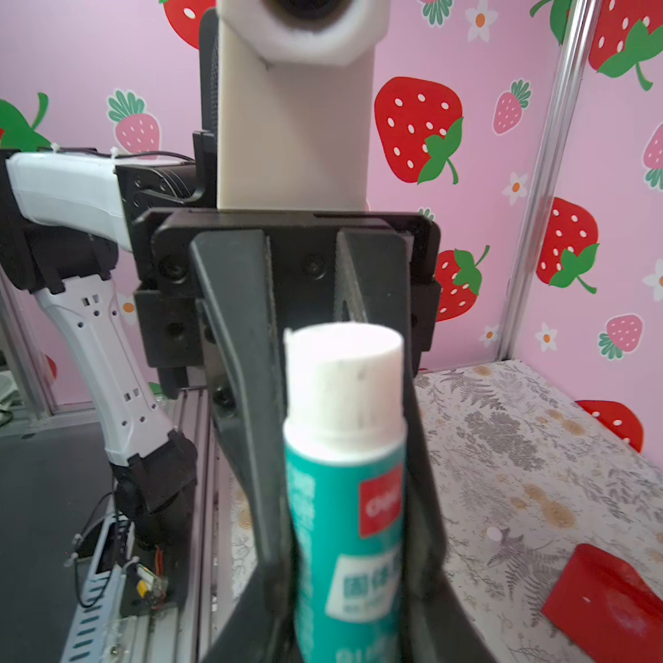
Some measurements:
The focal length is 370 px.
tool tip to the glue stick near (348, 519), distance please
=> about 0.043 metres
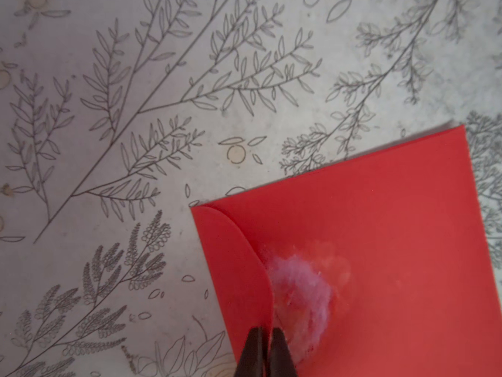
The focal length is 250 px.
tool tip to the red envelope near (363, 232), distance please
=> about 0.052 metres
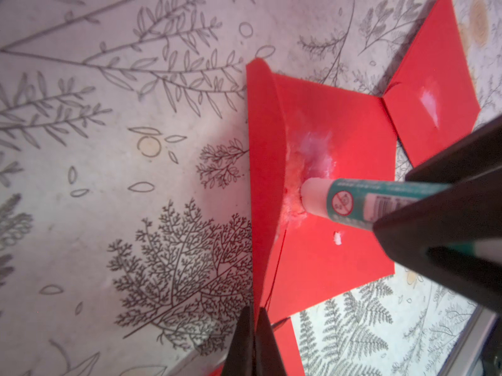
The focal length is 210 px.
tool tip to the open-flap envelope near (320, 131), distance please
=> about 0.087 metres
